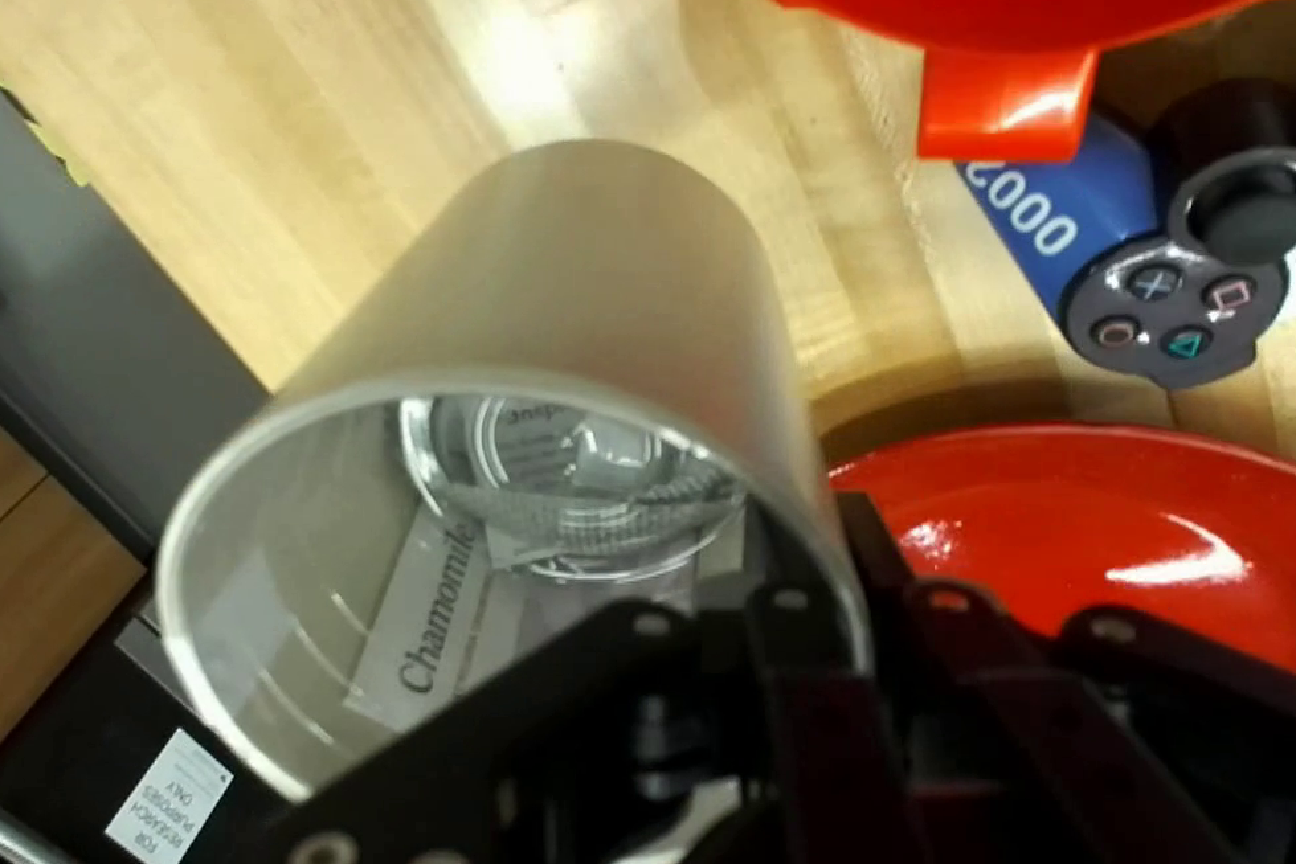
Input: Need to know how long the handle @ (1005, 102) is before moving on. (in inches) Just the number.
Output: 1.2
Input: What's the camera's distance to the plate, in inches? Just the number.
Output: 13.0
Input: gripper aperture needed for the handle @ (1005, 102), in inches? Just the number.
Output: 0.8
